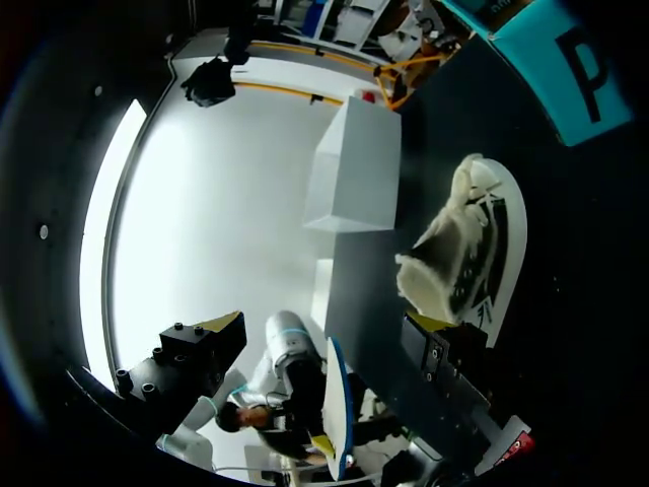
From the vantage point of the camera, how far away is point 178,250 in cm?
143.3

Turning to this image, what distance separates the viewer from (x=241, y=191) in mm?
1597

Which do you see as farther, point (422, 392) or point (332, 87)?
point (332, 87)

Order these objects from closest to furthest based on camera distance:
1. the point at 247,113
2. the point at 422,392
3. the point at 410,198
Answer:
the point at 422,392 < the point at 410,198 < the point at 247,113

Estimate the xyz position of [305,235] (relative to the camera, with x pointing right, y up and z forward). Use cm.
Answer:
(-15.5, 4.0, 170.2)

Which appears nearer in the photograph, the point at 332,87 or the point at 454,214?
the point at 454,214

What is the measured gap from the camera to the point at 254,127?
65.36 inches

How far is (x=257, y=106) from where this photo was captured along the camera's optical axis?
1.683m

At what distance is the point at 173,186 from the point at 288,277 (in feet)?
4.126

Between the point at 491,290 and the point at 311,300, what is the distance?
1.590 metres

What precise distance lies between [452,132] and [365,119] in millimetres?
207

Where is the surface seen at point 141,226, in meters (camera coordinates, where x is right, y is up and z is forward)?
(-1.584, 0.122, 1.343)

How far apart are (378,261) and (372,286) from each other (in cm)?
6.2

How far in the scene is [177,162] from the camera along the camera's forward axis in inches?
57.47

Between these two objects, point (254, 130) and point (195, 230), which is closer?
point (195, 230)

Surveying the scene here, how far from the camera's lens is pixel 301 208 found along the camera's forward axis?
5.610 ft

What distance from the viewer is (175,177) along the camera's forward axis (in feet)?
4.759

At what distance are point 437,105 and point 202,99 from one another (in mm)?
1457

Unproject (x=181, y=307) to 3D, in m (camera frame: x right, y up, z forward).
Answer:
(-1.174, -0.546, 1.400)

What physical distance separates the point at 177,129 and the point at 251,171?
0.936 m

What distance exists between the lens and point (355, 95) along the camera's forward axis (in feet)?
6.339

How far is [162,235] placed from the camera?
1.400 m

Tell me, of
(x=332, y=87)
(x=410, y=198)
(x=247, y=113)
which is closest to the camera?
(x=410, y=198)
